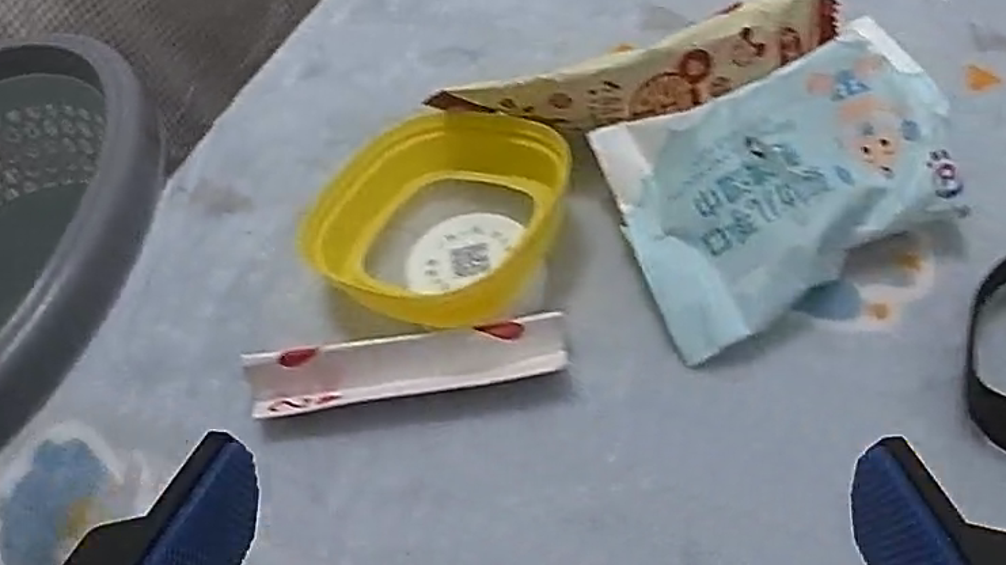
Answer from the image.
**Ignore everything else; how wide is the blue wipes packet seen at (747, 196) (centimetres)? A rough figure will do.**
Best guess: 6 centimetres.

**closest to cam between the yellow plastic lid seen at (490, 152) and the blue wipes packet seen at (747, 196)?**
Closer: the blue wipes packet

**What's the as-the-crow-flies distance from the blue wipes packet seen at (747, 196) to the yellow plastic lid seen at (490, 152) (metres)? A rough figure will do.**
Around 0.08 metres.

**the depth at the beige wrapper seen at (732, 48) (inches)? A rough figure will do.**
About 9 inches.

